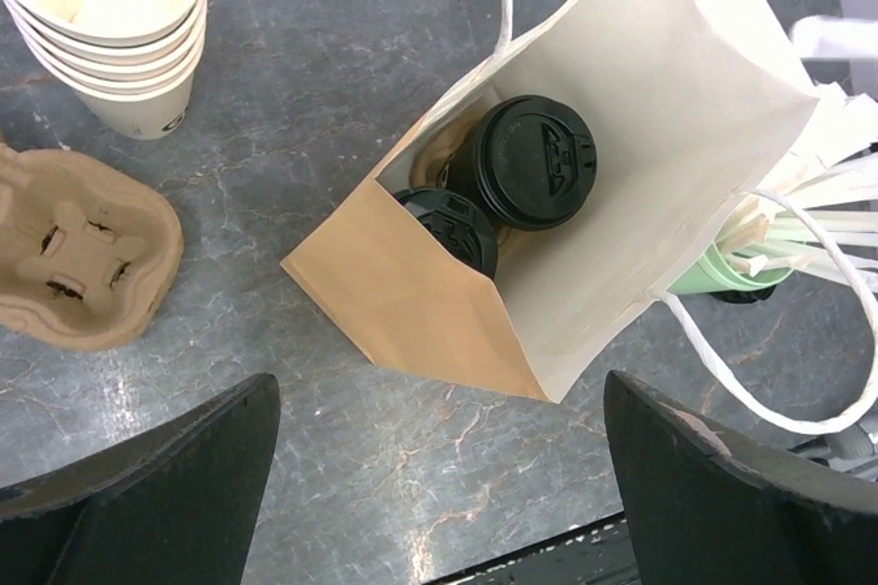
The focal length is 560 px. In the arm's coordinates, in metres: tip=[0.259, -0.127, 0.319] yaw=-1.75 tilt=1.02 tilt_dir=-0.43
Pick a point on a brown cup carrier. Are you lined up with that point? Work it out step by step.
Brown cup carrier: at (52, 235)
Spot straight below the gripper: (293, 370)
Gap right in the image ≈ -0.155 m
Gap up in the image ≈ 0.086 m
Image right, in the arm's axes = (cos(yaw), sin(yaw)) = (cos(-1.75), sin(-1.75)) = (-0.178, -0.984)
Image up, in the arm's axes = (-sin(yaw), cos(yaw)) = (0.984, -0.178)
Move = gap right · image right + gap up · image up = -0.155 · (-0.178, -0.984) + 0.086 · (0.984, -0.178) = (0.112, 0.137) m
Goal = tip + move = (0.259, -0.127) + (0.112, 0.137) = (0.371, 0.010) m
Distance to move = √(0.112² + 0.137²) = 0.177 m
Lined up (within 0.02 m)? 0.177 ≥ 0.02, so no
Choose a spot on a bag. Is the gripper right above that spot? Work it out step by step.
Bag: at (678, 72)
Spot straight below the gripper: (293, 370)
Gap right in the image ≈ 0.176 m
Gap up in the image ≈ 0.165 m
Image right, in the arm's axes = (cos(yaw), sin(yaw)) = (cos(-1.75), sin(-1.75)) = (-0.178, -0.984)
Image up, in the arm's axes = (-sin(yaw), cos(yaw)) = (0.984, -0.178)
Move = gap right · image right + gap up · image up = 0.176 · (-0.178, -0.984) + 0.165 · (0.984, -0.178) = (0.131, -0.203) m
Goal = tip + move = (0.259, -0.127) + (0.131, -0.203) = (0.390, -0.330) m
Distance to move = √(0.131² + (-0.203)²) = 0.242 m
Lined up (within 0.02 m)? 0.242 ≥ 0.02, so no
